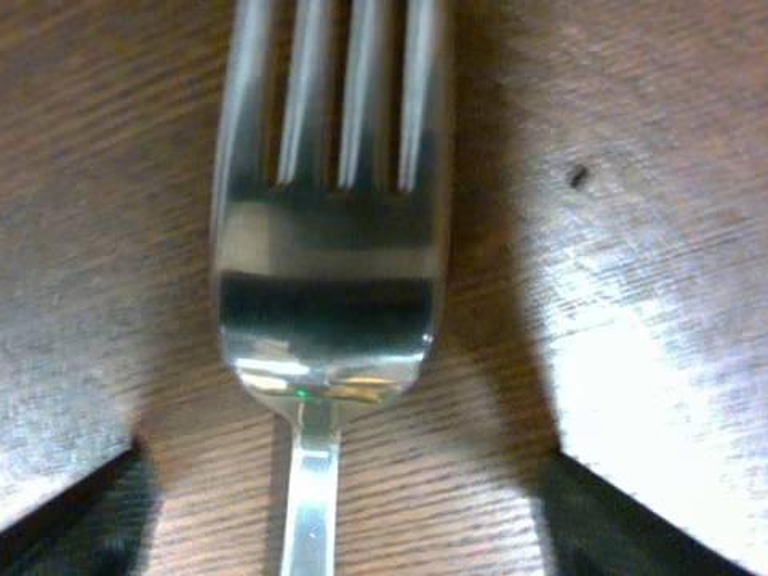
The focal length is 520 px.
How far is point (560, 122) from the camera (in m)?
0.07
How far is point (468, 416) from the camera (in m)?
0.09
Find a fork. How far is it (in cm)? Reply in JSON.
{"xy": [330, 247], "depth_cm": 6.2}
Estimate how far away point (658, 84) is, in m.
0.06
